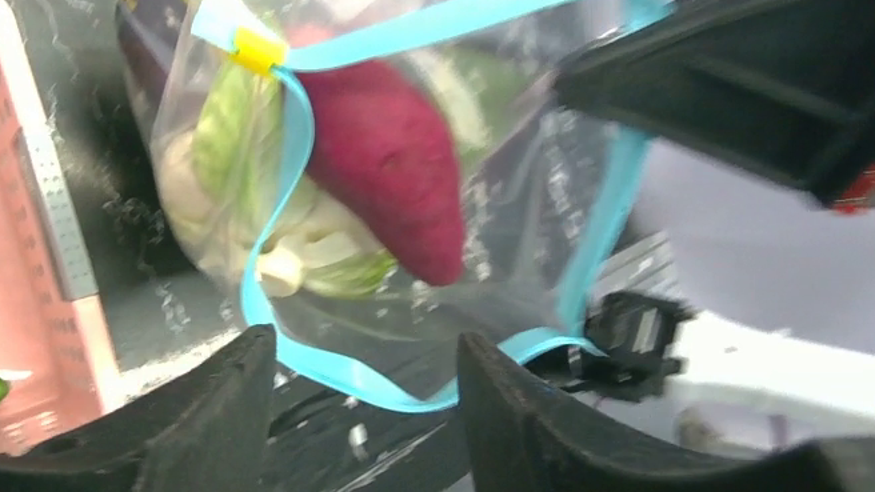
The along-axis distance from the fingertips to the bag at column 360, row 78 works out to 0.092m.
